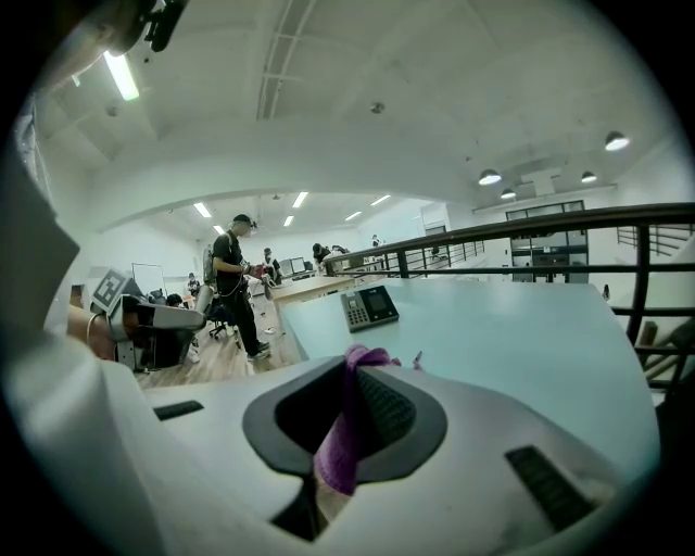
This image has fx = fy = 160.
The estimated depth of point (339, 264) from the camera is 2.55 m.
The distance of point (443, 341) from point (323, 156) is about 3.00 m.
From the viewpoint, point (424, 197) is farther than point (323, 156) by approximately 1.33 m.
Between point (333, 186) and point (443, 341), the one more in the foreground is point (443, 341).
Seen from the camera, point (335, 177) lies at a depth of 2.52 m.
Point (424, 197) and point (332, 171) are 2.49 m apart.
The estimated distance from point (333, 186) to point (335, 177) is 0.16 m.
